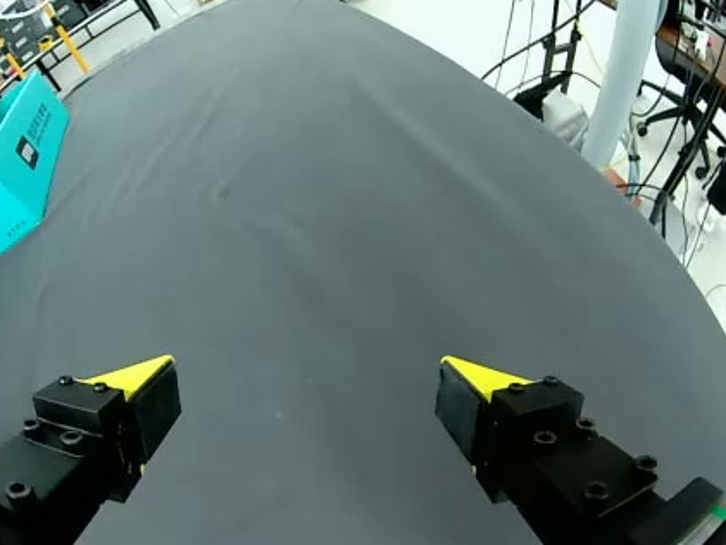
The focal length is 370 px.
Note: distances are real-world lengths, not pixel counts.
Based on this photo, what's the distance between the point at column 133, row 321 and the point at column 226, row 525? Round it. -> approx. 22 centimetres
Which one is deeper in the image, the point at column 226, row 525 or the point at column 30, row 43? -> the point at column 30, row 43
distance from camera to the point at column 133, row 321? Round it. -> approx. 31 centimetres
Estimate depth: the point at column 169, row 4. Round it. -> approx. 211 centimetres
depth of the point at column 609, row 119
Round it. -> approx. 64 centimetres
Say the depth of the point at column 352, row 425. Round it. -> approx. 25 centimetres
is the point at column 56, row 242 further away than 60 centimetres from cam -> no
